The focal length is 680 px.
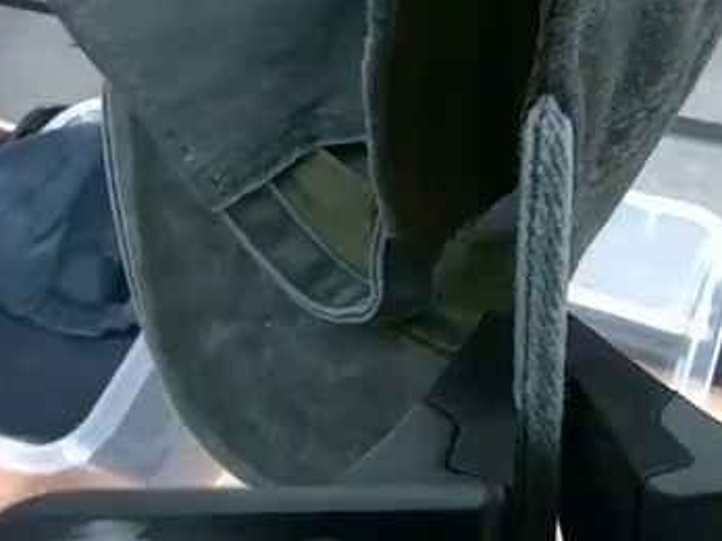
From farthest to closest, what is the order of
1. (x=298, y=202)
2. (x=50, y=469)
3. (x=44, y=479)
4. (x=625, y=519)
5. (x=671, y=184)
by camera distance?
(x=671, y=184) → (x=44, y=479) → (x=50, y=469) → (x=298, y=202) → (x=625, y=519)

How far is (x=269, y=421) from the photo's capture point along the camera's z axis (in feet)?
0.569

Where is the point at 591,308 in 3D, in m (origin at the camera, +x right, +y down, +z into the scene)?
(0.145, 0.024, 0.411)

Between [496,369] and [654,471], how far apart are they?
0.086ft

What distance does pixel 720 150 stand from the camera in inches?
62.15

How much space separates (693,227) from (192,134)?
277mm

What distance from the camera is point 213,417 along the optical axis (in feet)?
0.588

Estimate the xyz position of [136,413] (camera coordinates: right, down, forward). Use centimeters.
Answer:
(-11.6, 7.4, 38.5)

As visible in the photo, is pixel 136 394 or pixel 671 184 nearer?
pixel 136 394

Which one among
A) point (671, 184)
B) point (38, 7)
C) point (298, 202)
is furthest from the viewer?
point (38, 7)

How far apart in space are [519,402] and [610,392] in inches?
0.42

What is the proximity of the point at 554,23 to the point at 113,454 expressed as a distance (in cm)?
36.6

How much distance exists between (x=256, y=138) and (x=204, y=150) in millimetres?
12

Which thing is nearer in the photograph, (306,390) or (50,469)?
(306,390)

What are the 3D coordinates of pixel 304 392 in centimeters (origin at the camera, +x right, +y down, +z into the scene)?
(-1.3, 2.9, 16.9)

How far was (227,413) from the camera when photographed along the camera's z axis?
178mm

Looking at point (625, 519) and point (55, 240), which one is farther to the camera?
point (55, 240)

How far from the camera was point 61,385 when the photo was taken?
492 mm

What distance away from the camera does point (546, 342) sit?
0.071 m

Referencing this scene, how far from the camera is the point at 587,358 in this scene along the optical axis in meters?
0.083

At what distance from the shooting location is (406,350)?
0.512ft

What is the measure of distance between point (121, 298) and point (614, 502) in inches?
18.19

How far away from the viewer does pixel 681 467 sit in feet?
0.189
